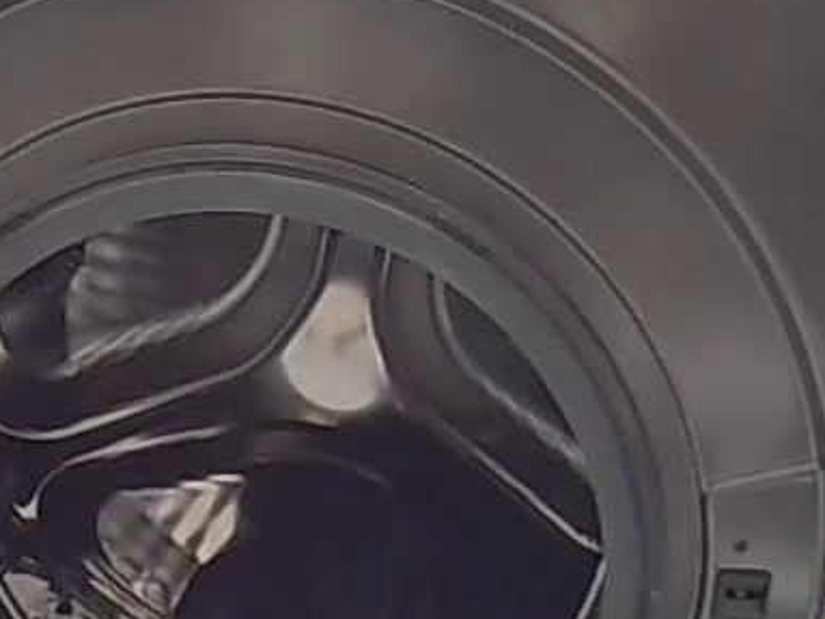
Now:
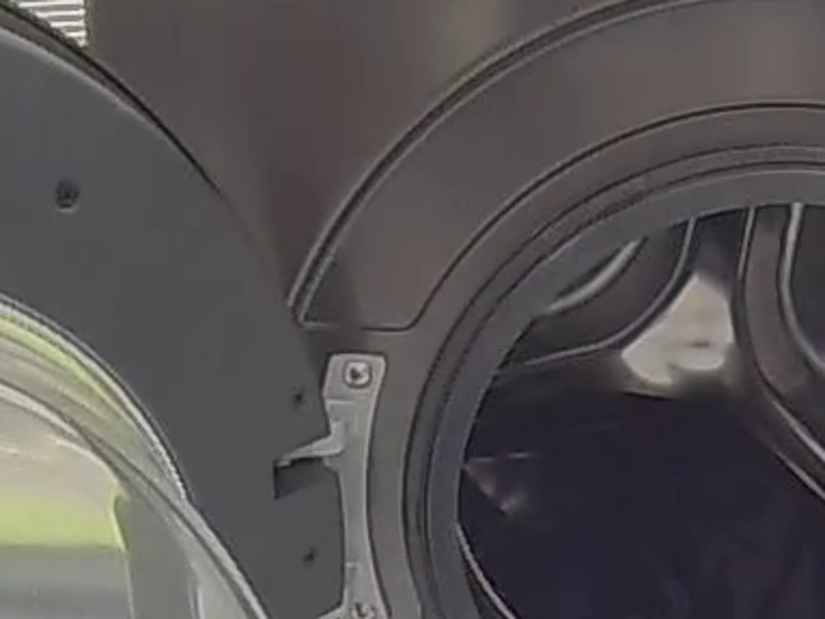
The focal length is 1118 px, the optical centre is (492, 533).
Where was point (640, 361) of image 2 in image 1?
[307, 383]
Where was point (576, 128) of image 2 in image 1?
out of view
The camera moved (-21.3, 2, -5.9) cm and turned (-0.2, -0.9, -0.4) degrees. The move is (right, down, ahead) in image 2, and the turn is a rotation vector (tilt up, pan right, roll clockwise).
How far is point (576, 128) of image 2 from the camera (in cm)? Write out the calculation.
In image 1: out of view, so can't triangulate
Depth ≈ 42.2 cm
